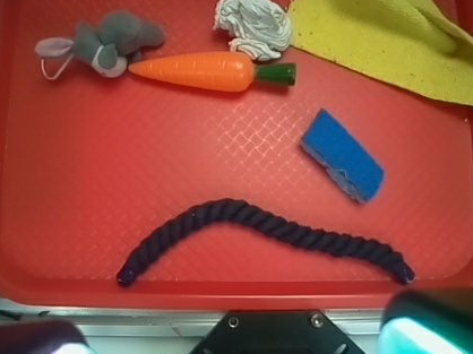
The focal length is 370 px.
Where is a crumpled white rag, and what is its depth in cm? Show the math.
Location: (254, 23)
Edge pixels: (231, 50), (271, 1)
Size in pixels = √((271 - 231)² + (50 - 1)²) = 63 px
Real size ≈ 4.7 cm
Depth = focal length × real size / size in pixels = 370 × 4.7 / 63 = 27.6 cm
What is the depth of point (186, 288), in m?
0.279
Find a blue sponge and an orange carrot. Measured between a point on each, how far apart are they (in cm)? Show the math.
Blue sponge: pixel (343, 155), depth ≈ 27.7 cm
Orange carrot: pixel (196, 70), depth ≈ 28.1 cm
Difference in the image plane ≈ 12.8 cm
Depth difference = 28.1 - 27.7 = 0.4 cm
Distance = √(difference in the image plane² + depth difference²) = √(12.8² + 0.4²) = 12.8 cm
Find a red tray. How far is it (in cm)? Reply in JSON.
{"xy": [68, 200], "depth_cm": 29.2}
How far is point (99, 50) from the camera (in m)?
0.276
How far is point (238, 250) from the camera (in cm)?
29.0
